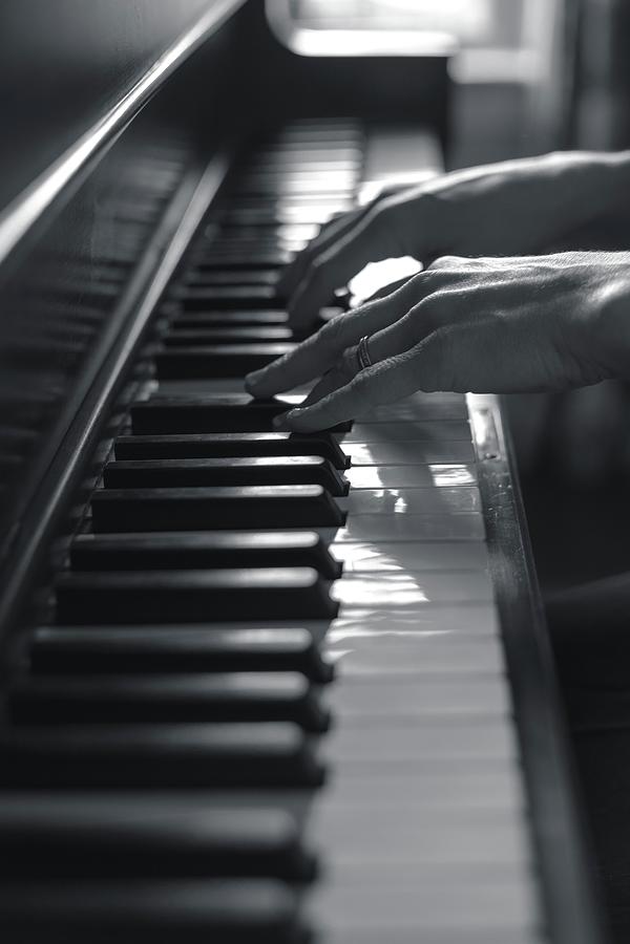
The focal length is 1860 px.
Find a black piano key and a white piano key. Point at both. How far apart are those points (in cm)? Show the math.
Black piano key: at (169, 698), depth ≈ 50.0 cm
White piano key: at (423, 904), depth ≈ 44.8 cm
Offset across the image ≈ 7.8 cm
Depth offset = 50.0 - 44.8 = 5.2 cm
Straight-line distance = √(offset across the image² + depth offset²) = √(7.8² + 5.2²) = 9.4 cm
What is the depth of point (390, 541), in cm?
59.5
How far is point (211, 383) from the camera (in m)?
0.730
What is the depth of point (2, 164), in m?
0.602
